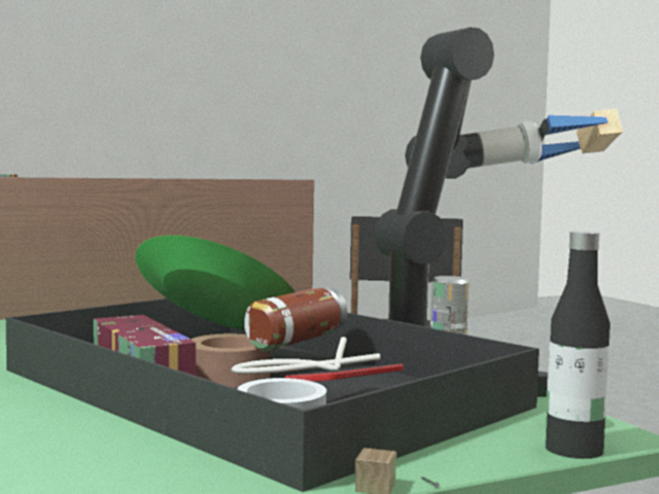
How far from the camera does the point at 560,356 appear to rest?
0.876m

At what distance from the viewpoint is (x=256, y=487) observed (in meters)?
0.784

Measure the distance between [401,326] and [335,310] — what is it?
0.102m

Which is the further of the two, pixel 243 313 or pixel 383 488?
pixel 243 313

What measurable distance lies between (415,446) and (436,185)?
51.4 cm

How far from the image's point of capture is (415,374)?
1185mm

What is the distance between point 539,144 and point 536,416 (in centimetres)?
57.2

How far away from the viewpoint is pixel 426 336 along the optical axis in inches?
45.95

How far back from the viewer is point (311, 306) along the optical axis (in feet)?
3.737

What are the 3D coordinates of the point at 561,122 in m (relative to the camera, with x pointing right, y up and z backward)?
(0.383, 0.205, -1.409)

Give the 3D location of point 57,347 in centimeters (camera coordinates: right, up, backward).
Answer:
(-34.6, -12.7, -108.4)

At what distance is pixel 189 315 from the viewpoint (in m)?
1.404

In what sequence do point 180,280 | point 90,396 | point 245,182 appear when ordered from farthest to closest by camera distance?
point 245,182 → point 180,280 → point 90,396

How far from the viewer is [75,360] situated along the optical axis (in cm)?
105.2

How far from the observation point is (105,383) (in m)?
1.005

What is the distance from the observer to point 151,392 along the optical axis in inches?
36.90

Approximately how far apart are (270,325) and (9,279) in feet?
2.261

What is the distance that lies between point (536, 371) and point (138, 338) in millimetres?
494

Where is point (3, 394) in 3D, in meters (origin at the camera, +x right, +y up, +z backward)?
(-0.409, -0.185, -1.072)

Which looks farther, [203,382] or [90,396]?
[90,396]

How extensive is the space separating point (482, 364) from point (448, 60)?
1.724 ft

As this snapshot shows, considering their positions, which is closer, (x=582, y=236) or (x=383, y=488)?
(x=383, y=488)

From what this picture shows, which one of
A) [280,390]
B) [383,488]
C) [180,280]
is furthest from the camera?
[180,280]
